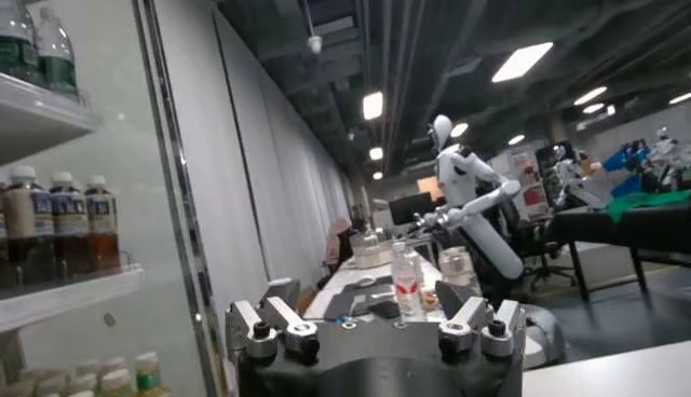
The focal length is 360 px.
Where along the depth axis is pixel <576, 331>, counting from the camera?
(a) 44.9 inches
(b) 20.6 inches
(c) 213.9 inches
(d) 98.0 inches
d
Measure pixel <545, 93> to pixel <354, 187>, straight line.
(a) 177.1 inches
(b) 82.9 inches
a
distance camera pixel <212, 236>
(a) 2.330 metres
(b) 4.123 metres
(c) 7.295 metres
a
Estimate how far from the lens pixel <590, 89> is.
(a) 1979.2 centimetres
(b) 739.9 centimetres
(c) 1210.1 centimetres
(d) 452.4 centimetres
b
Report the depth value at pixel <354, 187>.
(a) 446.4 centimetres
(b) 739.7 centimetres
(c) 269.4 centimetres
b
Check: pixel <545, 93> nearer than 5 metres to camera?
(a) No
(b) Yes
a
